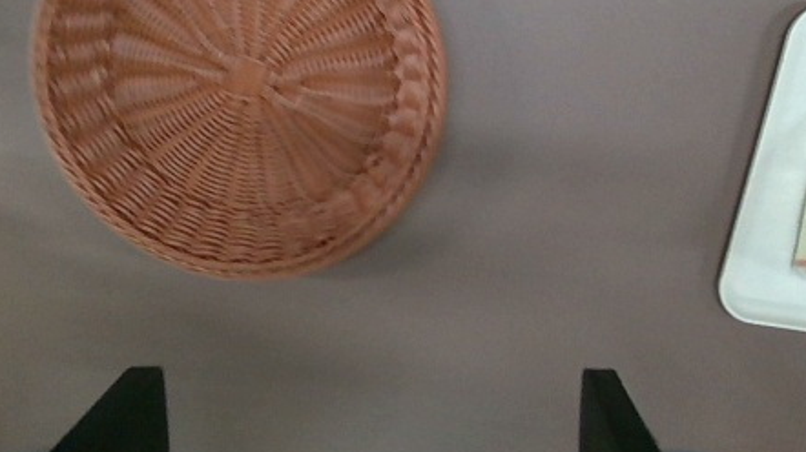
To line the gripper up with the basket at pixel 237,70, it needs to move 13.2 cm left.
The along-axis distance from the fingertips to the basket at pixel 237,70 works out to 38.6 cm.
